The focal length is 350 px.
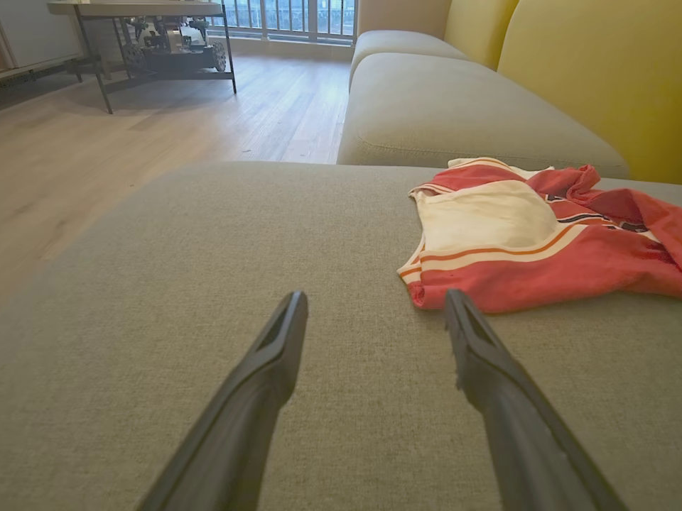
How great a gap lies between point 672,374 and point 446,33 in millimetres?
2706

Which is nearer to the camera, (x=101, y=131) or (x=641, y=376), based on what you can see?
(x=641, y=376)

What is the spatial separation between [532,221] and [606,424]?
165mm

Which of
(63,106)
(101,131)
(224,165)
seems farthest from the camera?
(63,106)

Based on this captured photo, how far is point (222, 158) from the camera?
1.407 m

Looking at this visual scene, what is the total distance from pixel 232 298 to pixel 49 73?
311.8cm

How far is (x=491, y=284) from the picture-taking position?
0.220 m

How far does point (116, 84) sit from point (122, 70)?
797 millimetres

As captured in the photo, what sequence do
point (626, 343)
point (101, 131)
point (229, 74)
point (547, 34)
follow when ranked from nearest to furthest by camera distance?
point (626, 343) < point (547, 34) < point (101, 131) < point (229, 74)

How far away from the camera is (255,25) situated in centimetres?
349.7

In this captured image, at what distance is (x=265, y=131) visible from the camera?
1670 mm

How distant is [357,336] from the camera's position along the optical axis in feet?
0.693

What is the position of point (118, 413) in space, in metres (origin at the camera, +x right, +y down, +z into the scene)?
(-0.113, 0.081, 0.180)

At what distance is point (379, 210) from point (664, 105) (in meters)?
0.667

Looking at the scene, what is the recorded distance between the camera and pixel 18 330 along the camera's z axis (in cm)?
23.6

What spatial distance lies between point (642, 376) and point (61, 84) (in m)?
3.032

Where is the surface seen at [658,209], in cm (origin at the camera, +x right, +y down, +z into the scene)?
(27.3, -4.0, 27.0)

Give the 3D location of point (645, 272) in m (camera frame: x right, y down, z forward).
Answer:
(0.209, 0.011, 0.215)

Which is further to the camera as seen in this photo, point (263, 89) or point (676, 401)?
point (263, 89)

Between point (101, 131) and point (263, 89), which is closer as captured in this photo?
point (101, 131)

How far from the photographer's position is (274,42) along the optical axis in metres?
3.483

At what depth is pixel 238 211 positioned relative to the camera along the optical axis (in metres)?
0.339

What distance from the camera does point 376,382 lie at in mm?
187
